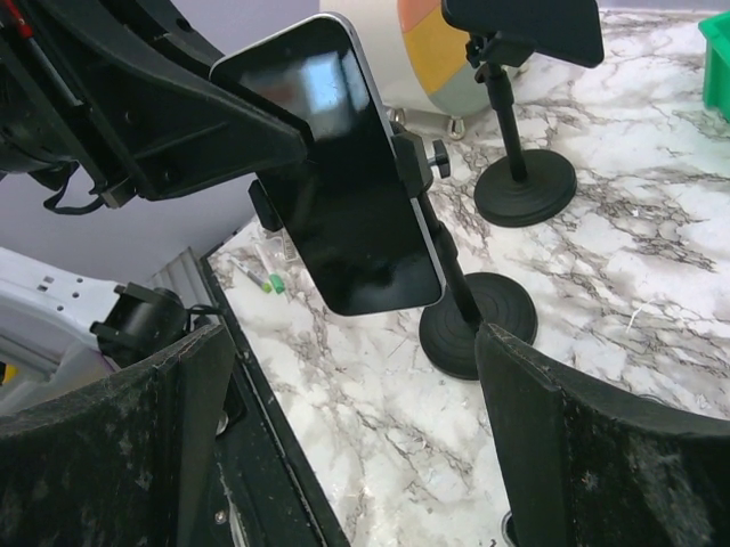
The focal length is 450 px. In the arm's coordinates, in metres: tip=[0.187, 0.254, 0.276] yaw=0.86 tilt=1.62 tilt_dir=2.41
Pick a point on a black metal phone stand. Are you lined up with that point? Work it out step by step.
Black metal phone stand: at (528, 185)
Spot straight below the gripper: (511, 526)
Gap right in the image ≈ 0.097 m
Gap up in the image ≈ 0.320 m
Image right, in the arm's axes = (cos(yaw), sin(yaw)) = (cos(0.86), sin(0.86)) = (0.652, 0.758)
Image up, in the arm's axes = (-sin(yaw), cos(yaw)) = (-0.758, 0.652)
Move = gap right × image right + gap up × image up = 0.097 × (0.652, 0.758) + 0.320 × (-0.758, 0.652) = (-0.179, 0.282) m
Goal = tip + move = (0.187, 0.254) + (-0.179, 0.282) = (0.008, 0.536) m
Length of the move = √((-0.179)² + 0.282²) = 0.334 m
Lined up (within 0.02 m)? 0.334 ≥ 0.02, so no
